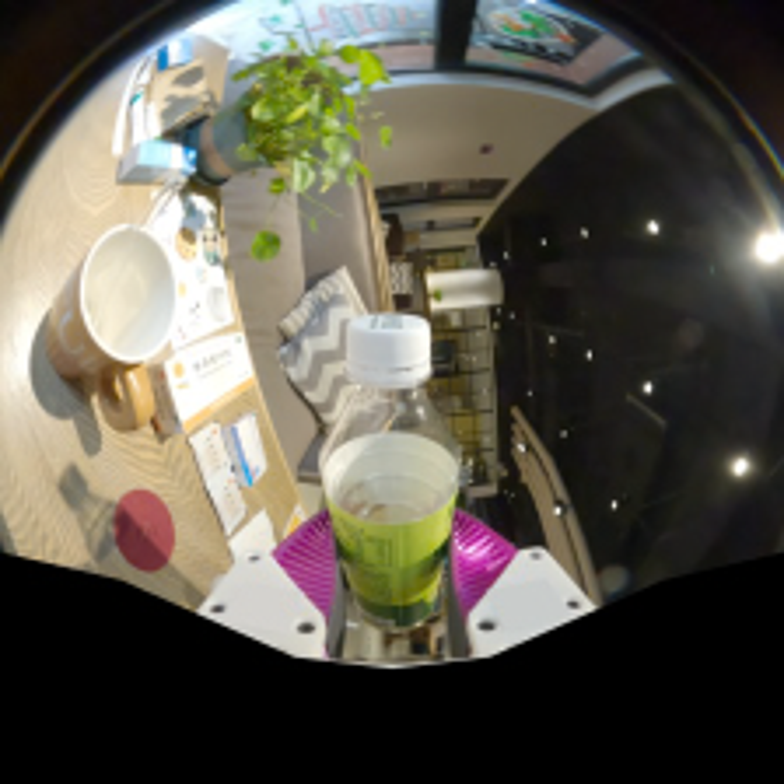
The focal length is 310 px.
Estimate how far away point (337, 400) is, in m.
1.200
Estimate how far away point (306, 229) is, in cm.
117.7
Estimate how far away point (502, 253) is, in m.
4.883
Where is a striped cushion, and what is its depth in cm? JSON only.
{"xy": [313, 362], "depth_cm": 109.2}
